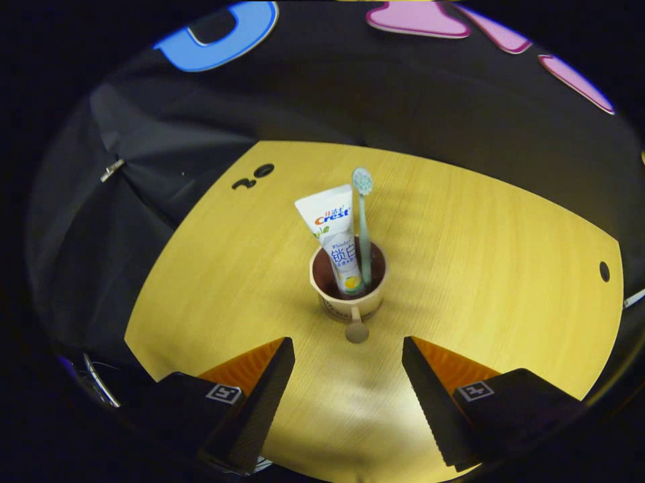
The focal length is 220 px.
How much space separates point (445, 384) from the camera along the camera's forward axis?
2.64 inches

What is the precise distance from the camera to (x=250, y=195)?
461mm

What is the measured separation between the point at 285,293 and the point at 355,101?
15.02 inches

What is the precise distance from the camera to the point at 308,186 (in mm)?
431

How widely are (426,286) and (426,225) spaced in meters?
0.118

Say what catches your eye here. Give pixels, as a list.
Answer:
- cup (349, 305)

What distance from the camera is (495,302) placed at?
8.91 inches

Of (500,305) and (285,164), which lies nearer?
(500,305)

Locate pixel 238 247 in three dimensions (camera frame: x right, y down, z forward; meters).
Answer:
(-0.159, 0.013, 0.385)

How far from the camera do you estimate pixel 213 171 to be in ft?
2.164

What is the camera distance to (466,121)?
0.233 m

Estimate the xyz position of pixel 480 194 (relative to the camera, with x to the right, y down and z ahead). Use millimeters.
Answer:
(299, -106, 326)

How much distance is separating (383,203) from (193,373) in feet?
1.639

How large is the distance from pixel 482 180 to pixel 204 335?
633 millimetres

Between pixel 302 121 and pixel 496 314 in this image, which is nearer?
pixel 496 314

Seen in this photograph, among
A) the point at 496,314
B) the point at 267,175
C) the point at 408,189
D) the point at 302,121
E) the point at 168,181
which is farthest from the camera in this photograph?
the point at 168,181

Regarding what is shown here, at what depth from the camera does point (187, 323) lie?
12.84 inches

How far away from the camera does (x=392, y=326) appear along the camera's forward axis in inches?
9.97
